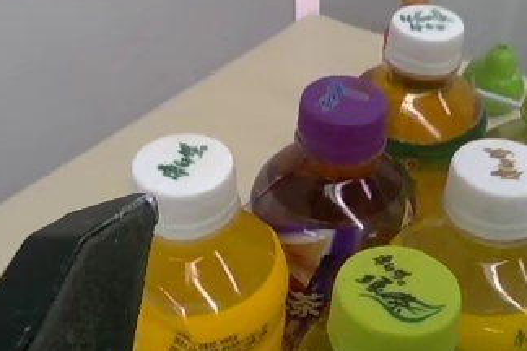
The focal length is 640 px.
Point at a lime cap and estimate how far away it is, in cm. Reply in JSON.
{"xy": [392, 322], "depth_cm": 14.2}
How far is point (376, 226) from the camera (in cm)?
22.4
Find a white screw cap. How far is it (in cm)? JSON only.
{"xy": [186, 171], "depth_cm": 18.0}
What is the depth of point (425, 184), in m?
0.275
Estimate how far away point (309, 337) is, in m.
0.174
